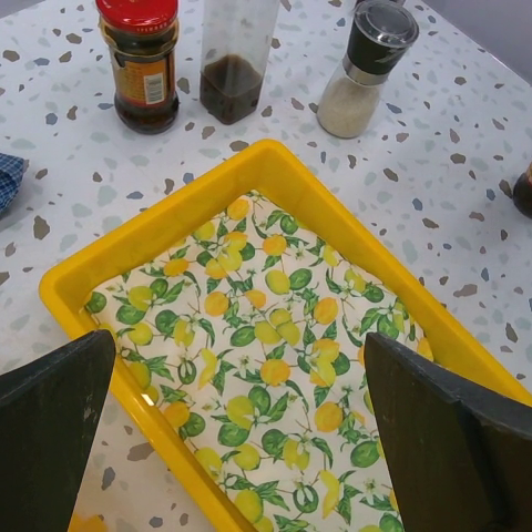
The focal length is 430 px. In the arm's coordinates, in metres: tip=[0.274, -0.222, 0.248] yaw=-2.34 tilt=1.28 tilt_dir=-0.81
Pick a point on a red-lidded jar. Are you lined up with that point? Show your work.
Red-lidded jar: pixel (140, 28)
Where the gripper would land if it went straight down: (212, 414)
Offset right in the picture ~ -0.075 m
Offset up in the picture ~ 0.278 m
Picture right, in the arm's axes = (cos(yaw), sin(yaw)) = (cos(-2.34), sin(-2.34)) = (-0.696, -0.718)
Picture up, in the arm's axes = (-sin(yaw), cos(yaw)) = (0.718, -0.696)
Move = offset right * picture right + offset up * picture up = -0.075 * (-0.696, -0.718) + 0.278 * (0.718, -0.696) = (0.252, -0.140) m
Target = tip + move = (0.274, -0.222) + (0.252, -0.140) = (0.526, -0.362) m
Distance to move = sqrt(0.252**2 + (-0.140)**2) = 0.288 m
Lined up (within 0.02 m)? 0.288 >= 0.02, so no
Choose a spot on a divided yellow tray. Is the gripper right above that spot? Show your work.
Divided yellow tray: pixel (266, 169)
Where the gripper would land if it went straight down: (212, 414)
Offset right in the picture ~ 0.042 m
Offset up in the picture ~ 0.223 m
Picture right, in the arm's axes = (cos(yaw), sin(yaw)) = (cos(-2.34), sin(-2.34)) = (-0.696, -0.718)
Picture up, in the arm's axes = (-sin(yaw), cos(yaw)) = (0.718, -0.696)
Move = offset right * picture right + offset up * picture up = 0.042 * (-0.696, -0.718) + 0.223 * (0.718, -0.696) = (0.131, -0.185) m
Target = tip + move = (0.274, -0.222) + (0.131, -0.185) = (0.405, -0.407) m
Distance to move = sqrt(0.131**2 + (-0.185)**2) = 0.227 m
Lined up (within 0.02 m)? 0.227 >= 0.02, so no
